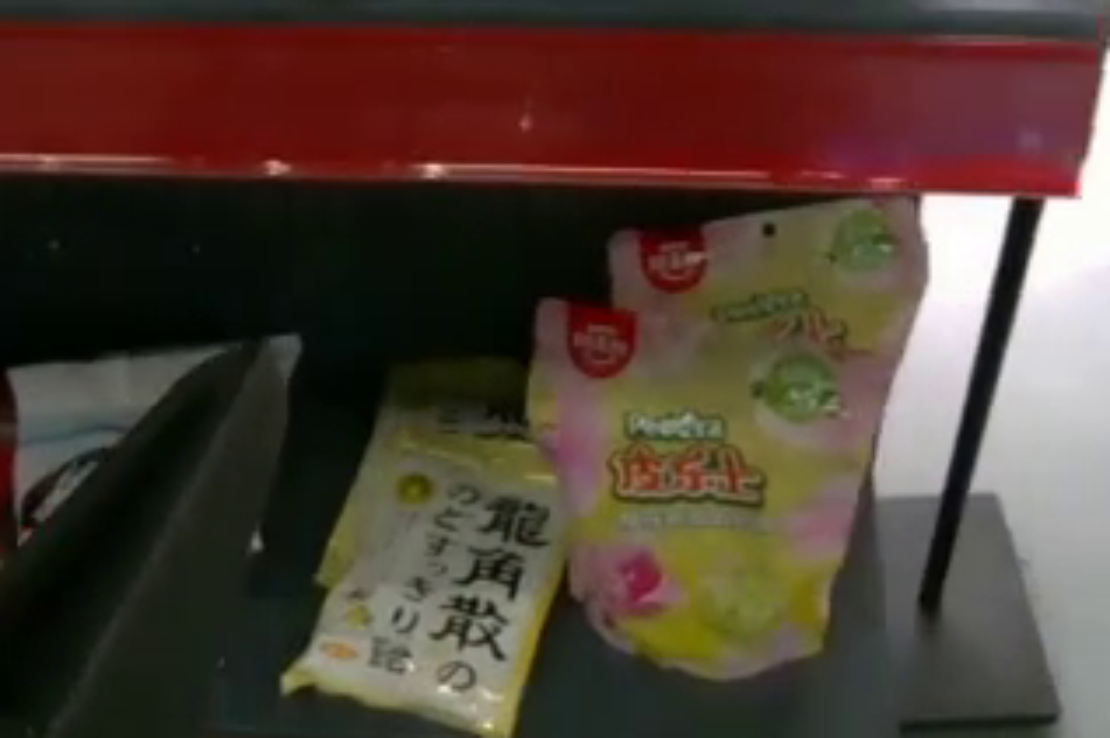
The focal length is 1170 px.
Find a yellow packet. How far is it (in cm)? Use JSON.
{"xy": [435, 606], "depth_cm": 65.6}
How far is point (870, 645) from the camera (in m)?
0.660
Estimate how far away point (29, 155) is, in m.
0.334
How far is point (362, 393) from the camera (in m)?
0.797
